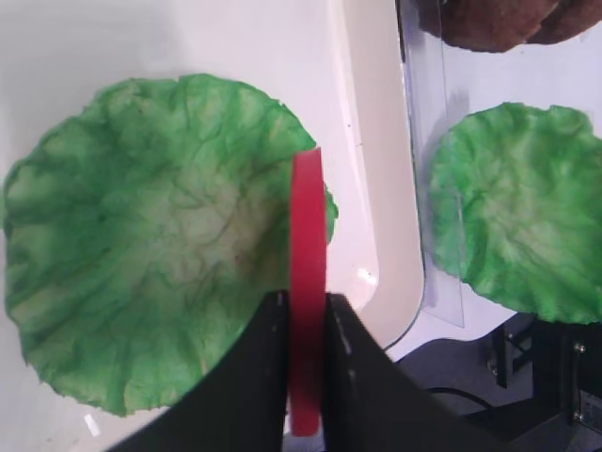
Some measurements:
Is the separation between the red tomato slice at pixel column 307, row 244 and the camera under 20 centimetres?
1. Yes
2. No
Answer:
1.
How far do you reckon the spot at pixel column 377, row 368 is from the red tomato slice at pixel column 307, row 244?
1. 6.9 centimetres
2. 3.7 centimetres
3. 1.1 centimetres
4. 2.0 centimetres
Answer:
2.
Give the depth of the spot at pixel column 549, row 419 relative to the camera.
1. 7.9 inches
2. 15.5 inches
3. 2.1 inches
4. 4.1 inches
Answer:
2.
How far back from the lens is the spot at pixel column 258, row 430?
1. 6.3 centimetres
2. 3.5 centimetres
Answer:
1.
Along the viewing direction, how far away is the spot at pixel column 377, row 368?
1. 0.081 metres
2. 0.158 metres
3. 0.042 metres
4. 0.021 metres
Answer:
1.
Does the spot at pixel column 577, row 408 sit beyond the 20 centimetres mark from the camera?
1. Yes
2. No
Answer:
1.
